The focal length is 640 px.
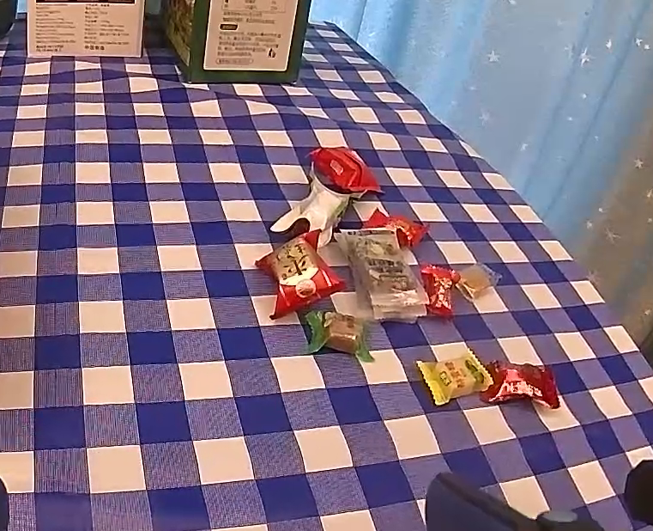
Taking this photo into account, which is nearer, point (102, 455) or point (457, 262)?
point (102, 455)

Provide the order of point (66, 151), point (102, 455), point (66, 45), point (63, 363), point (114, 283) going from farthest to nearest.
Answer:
point (66, 45)
point (66, 151)
point (114, 283)
point (63, 363)
point (102, 455)

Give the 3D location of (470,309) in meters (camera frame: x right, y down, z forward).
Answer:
(0.108, 0.031, 0.471)

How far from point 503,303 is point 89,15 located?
526 millimetres

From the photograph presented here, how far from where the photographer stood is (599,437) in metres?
0.40

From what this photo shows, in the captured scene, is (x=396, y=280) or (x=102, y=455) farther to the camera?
(x=396, y=280)

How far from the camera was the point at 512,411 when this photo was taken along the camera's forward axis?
1.309 ft

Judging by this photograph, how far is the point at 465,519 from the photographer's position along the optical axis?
0.11 metres

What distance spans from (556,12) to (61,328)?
36.58 inches

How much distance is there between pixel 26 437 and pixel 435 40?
91.9 centimetres

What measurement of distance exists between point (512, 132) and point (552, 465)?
32.73 inches

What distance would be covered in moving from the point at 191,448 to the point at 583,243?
123.4 cm

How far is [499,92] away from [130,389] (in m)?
0.91

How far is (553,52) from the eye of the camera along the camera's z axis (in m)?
1.00

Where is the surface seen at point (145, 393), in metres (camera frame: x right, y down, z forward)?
(-0.101, 0.071, 0.343)

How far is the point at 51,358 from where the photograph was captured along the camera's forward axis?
0.34 meters

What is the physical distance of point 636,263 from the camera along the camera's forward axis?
1.31 metres

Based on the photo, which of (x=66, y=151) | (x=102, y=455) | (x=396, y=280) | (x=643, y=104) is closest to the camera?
(x=102, y=455)

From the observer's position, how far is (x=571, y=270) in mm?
547

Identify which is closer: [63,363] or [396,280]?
[63,363]

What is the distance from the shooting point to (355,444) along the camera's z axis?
0.35 meters

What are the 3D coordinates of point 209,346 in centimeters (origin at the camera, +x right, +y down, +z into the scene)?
(-7.1, 4.9, 38.2)

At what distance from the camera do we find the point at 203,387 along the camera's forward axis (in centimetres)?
35.7
